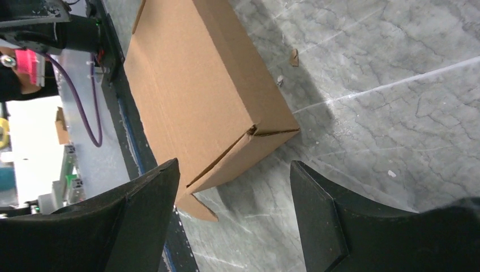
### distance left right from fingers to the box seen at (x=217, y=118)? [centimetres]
1.2 cm left, approximately.

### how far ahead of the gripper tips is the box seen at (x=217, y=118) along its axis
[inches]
Still 1.3 in.

